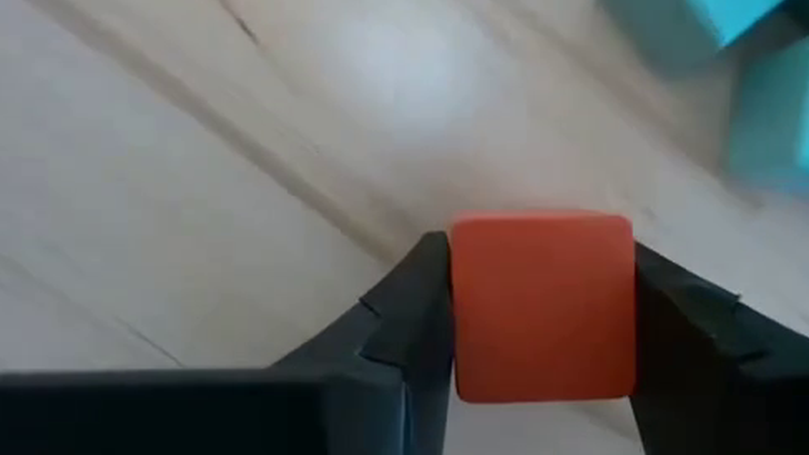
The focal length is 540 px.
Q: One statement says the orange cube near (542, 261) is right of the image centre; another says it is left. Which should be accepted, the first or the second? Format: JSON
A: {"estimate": "the first"}
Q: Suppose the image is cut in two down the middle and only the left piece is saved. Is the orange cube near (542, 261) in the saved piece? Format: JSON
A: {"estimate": "no"}
